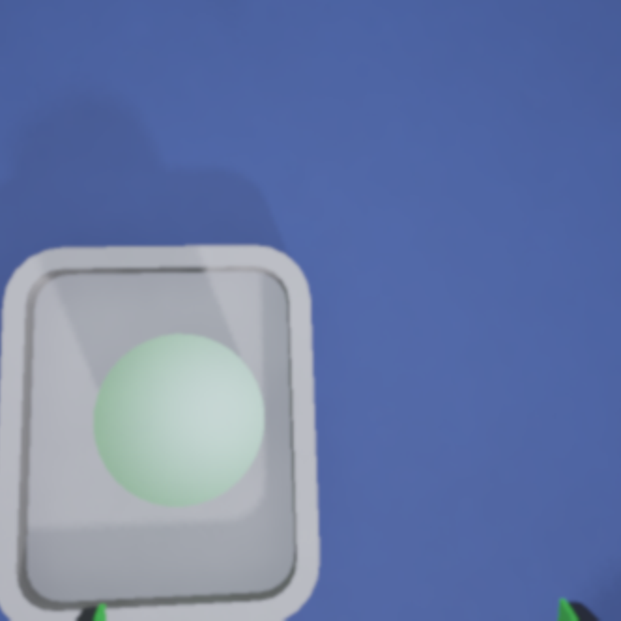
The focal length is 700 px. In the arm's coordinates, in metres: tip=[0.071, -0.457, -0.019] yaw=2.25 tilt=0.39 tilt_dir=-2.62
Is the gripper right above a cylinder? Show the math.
Cylinder: at (178, 419)
Where the gripper would land: (302, 551)
Offset right in the picture ~ -0.032 m
Offset up in the picture ~ 0.036 m
Picture right, in the arm's axes = (cos(yaw), sin(yaw)) = (cos(2.25), sin(2.25)) = (-0.628, 0.778)
Picture up, in the arm's axes = (-sin(yaw), cos(yaw)) = (-0.778, -0.628)
Move = offset right * picture right + offset up * picture up = -0.032 * (-0.628, 0.778) + 0.036 * (-0.778, -0.628) = (-0.008, -0.048) m
Goal = tip + move = (0.071, -0.457) + (-0.008, -0.048) = (0.063, -0.505) m
Distance to move = sqrt((-0.008)**2 + (-0.048)**2) = 0.049 m
Lined up (within 0.02 m)? 0.049 >= 0.02, so no
